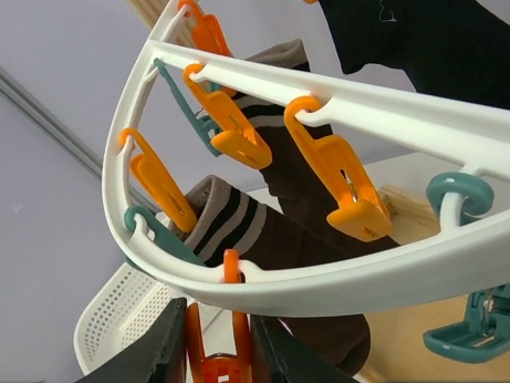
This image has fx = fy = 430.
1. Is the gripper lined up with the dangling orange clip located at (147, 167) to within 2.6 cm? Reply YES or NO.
NO
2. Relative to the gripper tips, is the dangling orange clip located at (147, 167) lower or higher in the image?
higher
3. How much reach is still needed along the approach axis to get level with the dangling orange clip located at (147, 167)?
about 9.3 cm
